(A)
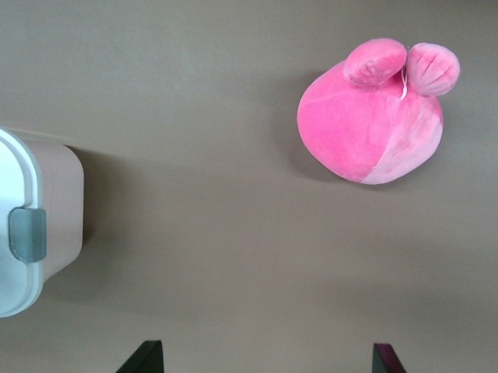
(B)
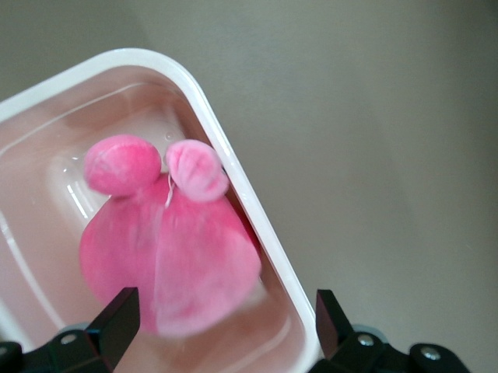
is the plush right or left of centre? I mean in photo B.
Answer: left
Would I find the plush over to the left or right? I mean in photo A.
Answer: right
